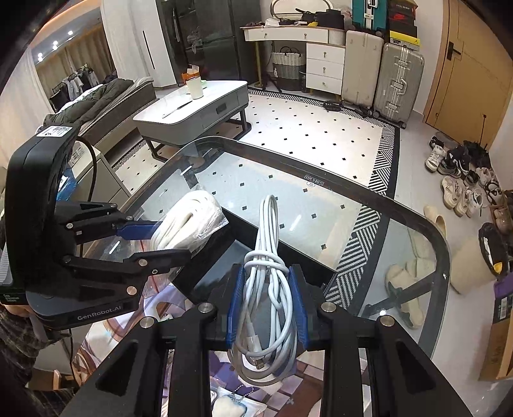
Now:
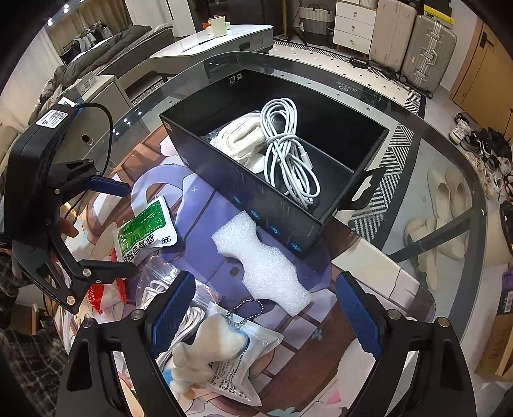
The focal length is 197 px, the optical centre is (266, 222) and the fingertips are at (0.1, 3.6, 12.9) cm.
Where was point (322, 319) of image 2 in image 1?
[292, 392]
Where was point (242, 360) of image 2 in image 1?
out of view
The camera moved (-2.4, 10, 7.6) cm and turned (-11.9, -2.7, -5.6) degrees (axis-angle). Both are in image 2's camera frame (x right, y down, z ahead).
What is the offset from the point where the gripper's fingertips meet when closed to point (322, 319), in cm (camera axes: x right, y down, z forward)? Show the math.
Same point in image 1: (292, 392)
Lens distortion: too large to triangulate
Estimated depth: about 14.7 cm
Right of the camera: about 4.7 cm
Down from the camera: about 8.2 cm
Offset = (right, down, depth) - fingertips = (4.7, 8.2, 14.7) - (0.1, 3.6, 12.9) = (4.6, 4.6, 1.8) cm
If I closed now, would that point be between the fingertips? no
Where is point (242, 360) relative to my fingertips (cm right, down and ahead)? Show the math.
Same point in image 1: out of view, so can't triangulate
Estimated depth: about 12.3 cm
Right of the camera: about -1.8 cm
Down from the camera: about 10.6 cm
Offset = (right, down, depth) - fingertips = (-1.8, 10.6, 12.3) - (0.1, 3.6, 12.9) = (-1.9, 7.0, -0.6) cm
If I closed now, would that point be between the fingertips? no
